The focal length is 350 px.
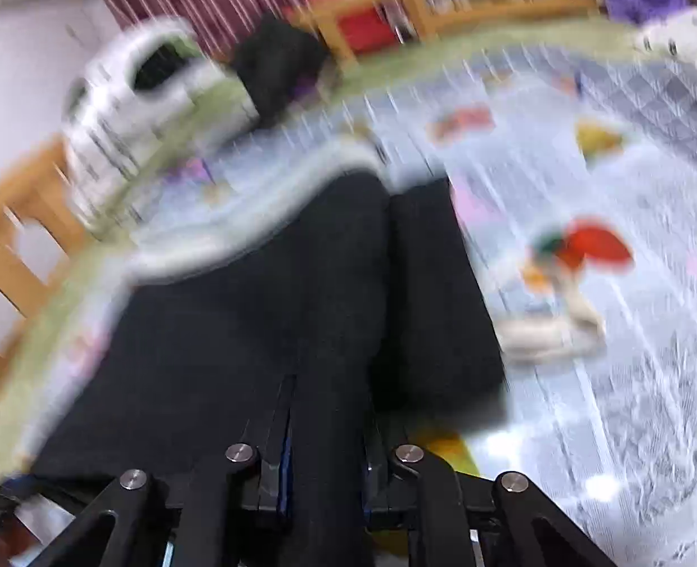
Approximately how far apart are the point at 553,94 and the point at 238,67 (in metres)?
0.78

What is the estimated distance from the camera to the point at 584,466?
10.5 centimetres

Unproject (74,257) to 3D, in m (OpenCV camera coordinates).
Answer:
(-0.827, -0.090, 0.810)

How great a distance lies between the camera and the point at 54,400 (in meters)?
0.33

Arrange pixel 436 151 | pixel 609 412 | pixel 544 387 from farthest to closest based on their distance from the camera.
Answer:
pixel 436 151 → pixel 544 387 → pixel 609 412

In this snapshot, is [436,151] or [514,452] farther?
[436,151]

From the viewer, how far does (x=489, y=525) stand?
0.06m

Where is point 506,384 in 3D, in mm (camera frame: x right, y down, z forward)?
(77, 48, 151)

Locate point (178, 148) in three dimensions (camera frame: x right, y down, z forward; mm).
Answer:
(-382, -315, 682)

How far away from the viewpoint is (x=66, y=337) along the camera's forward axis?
46.4cm

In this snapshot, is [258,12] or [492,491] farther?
[258,12]

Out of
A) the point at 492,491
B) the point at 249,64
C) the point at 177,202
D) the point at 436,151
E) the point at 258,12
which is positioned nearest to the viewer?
the point at 492,491

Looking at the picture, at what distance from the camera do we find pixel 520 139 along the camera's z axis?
303 mm

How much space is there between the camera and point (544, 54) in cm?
47.1

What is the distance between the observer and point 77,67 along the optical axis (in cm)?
144.6

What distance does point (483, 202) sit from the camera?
260mm

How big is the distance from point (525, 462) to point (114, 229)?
1043 millimetres

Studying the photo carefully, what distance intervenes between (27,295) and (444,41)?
1366mm

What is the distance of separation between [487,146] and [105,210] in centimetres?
94.9

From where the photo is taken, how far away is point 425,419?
147 mm

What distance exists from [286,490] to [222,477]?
15 millimetres

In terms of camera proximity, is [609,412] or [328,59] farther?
[328,59]

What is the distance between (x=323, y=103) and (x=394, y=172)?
500 millimetres
